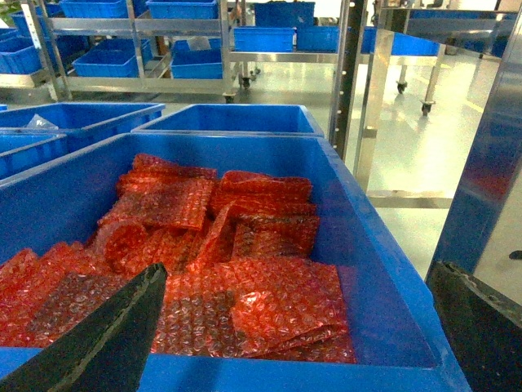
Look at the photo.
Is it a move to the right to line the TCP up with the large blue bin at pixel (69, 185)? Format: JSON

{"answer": false}

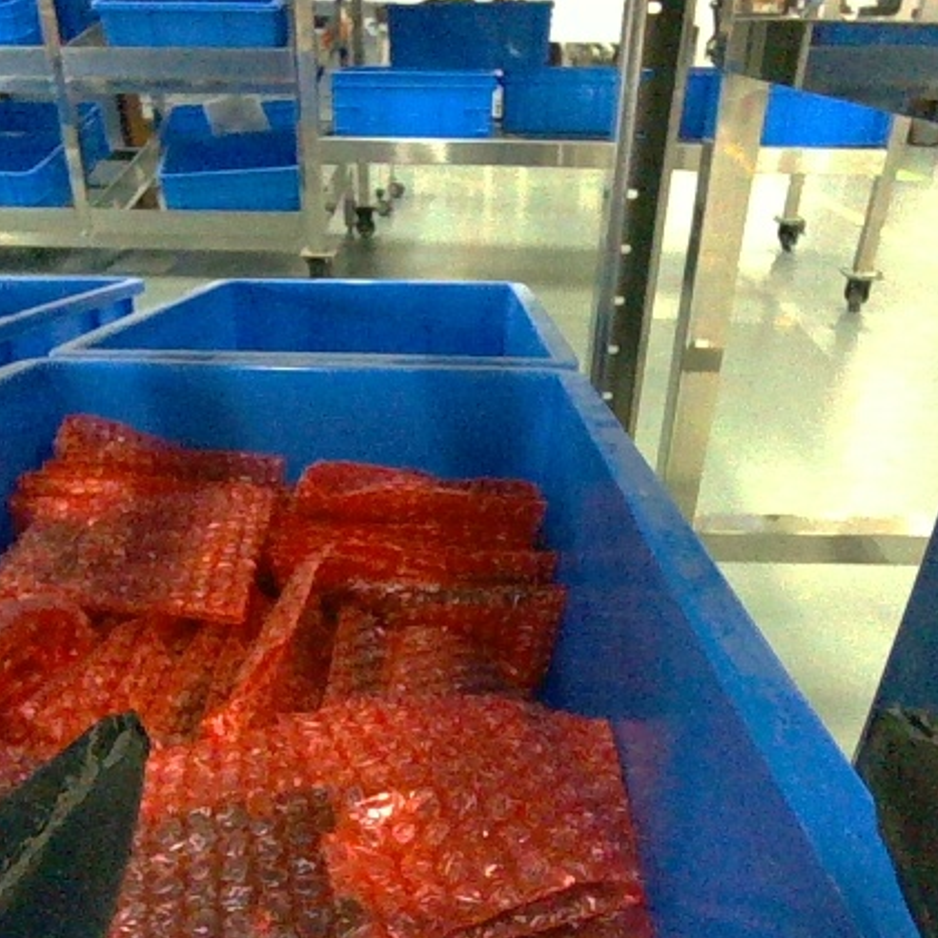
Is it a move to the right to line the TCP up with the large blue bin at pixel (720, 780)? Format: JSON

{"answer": true}

